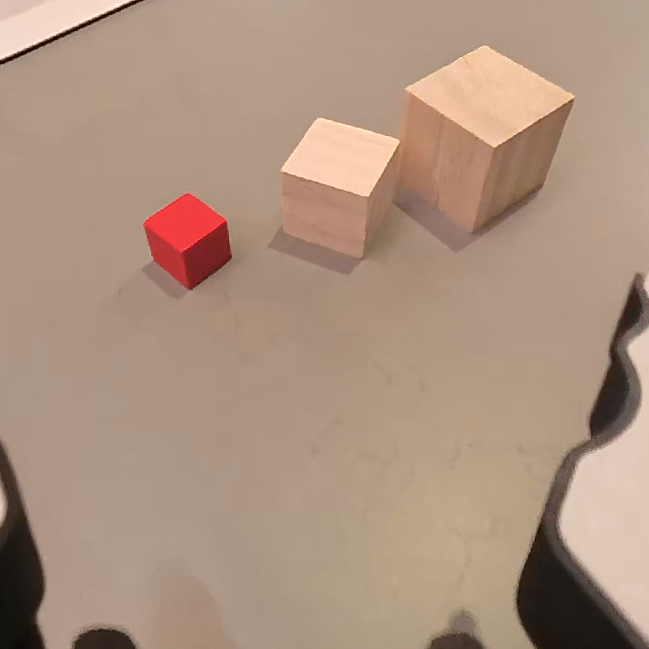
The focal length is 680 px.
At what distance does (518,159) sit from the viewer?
0.942 feet

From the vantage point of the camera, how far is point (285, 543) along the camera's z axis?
0.228 m

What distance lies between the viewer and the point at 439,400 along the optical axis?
259mm

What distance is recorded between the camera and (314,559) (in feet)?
0.738

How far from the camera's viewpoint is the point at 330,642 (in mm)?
211

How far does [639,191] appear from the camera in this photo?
1.062 feet
